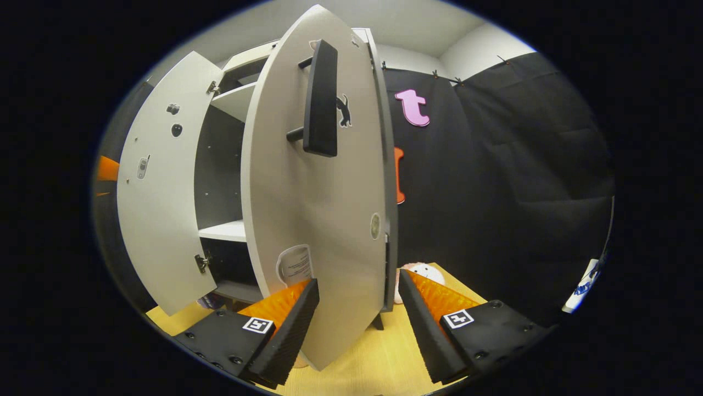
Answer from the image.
Q1. In this picture, how far from the camera is the point at <402, 77> (mm)? Roughly is fine. Number only.
A1. 814

Q2. How far is it from the point at <215, 127> over to the point at <378, 298> (mm)? Roughly is fine. Number only.
A2. 705

Q3. From this vantage point, how far off is the point at <224, 168> (mm)? Roughly is fine. Number only.
A3. 461

